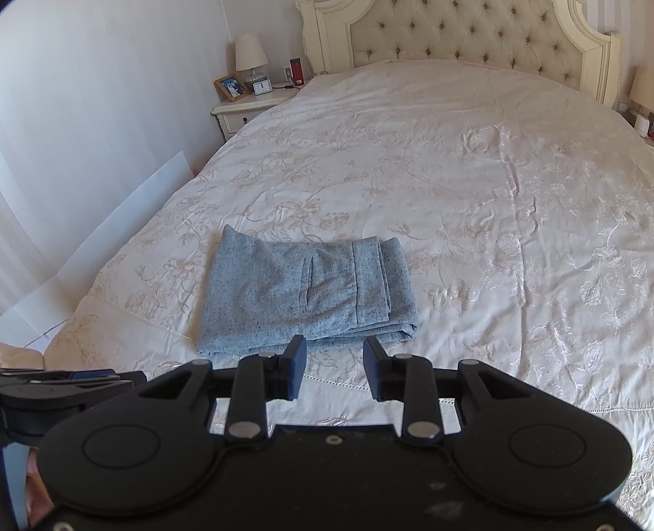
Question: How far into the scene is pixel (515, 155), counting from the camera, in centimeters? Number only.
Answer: 73.1

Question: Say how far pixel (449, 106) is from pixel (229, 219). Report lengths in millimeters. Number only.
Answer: 932

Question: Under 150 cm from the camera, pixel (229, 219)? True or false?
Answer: True

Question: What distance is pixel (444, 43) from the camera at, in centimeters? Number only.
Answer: 125.2

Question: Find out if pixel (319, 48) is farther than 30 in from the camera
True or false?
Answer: True

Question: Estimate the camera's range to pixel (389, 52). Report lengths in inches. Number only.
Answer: 54.8

